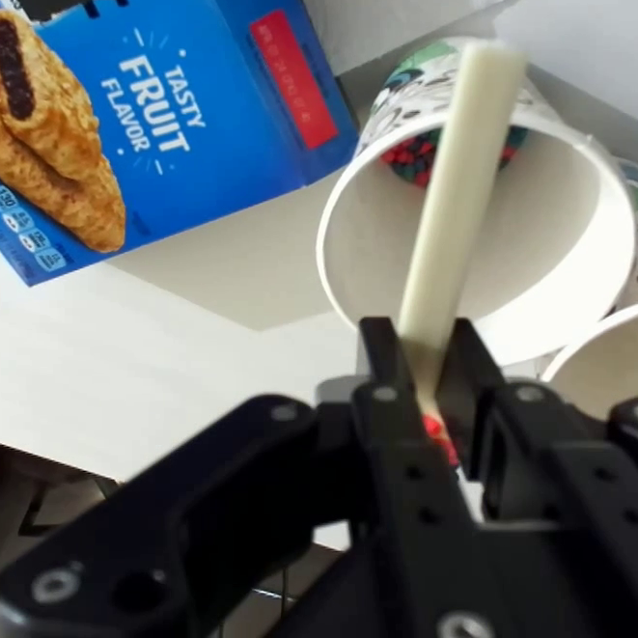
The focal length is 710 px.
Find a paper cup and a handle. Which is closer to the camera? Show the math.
Paper cup: pixel (568, 223), depth ≈ 23.3 cm
Handle: pixel (463, 184), depth ≈ 13.6 cm
Compare the depths: 13.6 < 23.3
Closer: handle
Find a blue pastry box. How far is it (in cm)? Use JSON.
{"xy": [202, 97], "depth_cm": 26.0}
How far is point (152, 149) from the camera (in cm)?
27.5
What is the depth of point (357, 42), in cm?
26.9
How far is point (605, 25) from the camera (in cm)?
26.7
